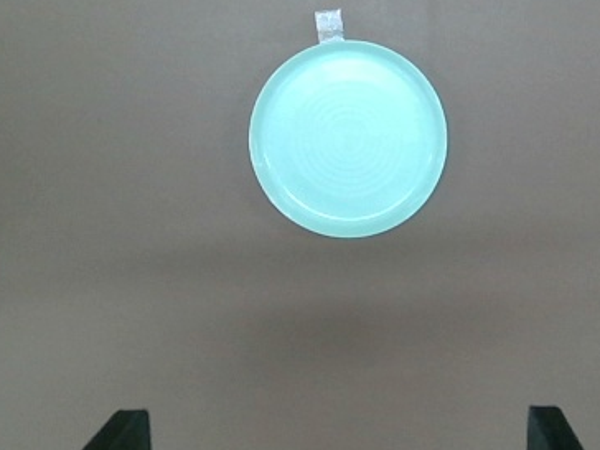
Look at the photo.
How far off is point (178, 193) from whoever took this picture? 633 millimeters.
Estimate the camera's range to the spot at (337, 439). 660 millimeters.
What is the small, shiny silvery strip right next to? The rim of the round plate.
What is the depth value of point (426, 409)? 645 millimeters.
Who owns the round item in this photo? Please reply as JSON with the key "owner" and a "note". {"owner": null, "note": "The photo can't show who owns it."}
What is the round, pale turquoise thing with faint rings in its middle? It looks like a shallow plate with a raised rim.
Has point (513, 205) got more than 770 millimeters of space between it and the camera? No.
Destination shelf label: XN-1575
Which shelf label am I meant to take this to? XN-1575
